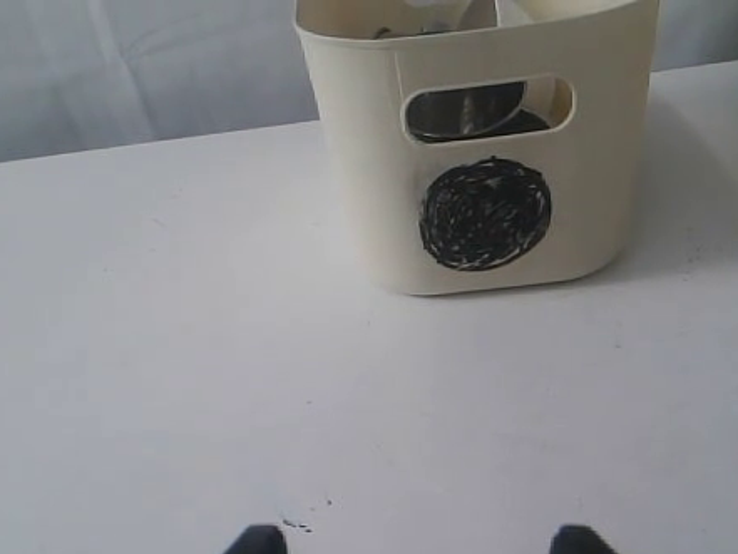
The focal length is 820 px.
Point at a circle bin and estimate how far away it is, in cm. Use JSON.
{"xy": [504, 208], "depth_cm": 40.7}
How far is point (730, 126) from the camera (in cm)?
59.3
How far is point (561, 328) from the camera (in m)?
0.42
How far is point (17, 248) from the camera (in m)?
0.56
